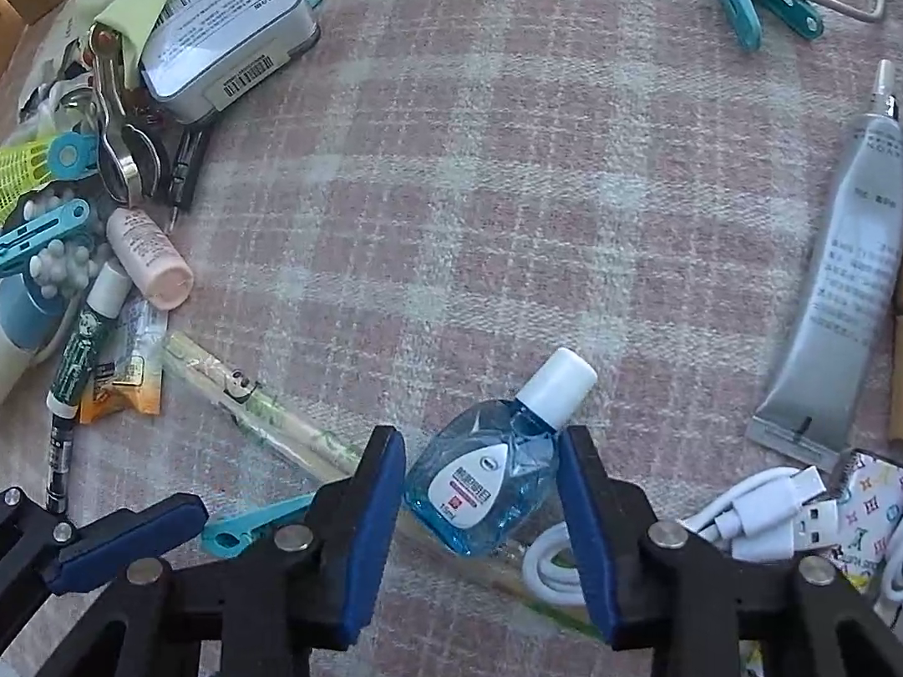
- How long would the small blue bottle be if I held it up to a ruler?
- 2.2 inches
- How far are the small blue bottle at 484,474 and the grey tube at 804,418 from each other?
- 3.2 inches
- What depth would a depth sensor at the camera report for the small blue bottle?
- 4.4 inches
- So how far away from us is the grey tube at 804,418 in this picture?
- 4.3 inches
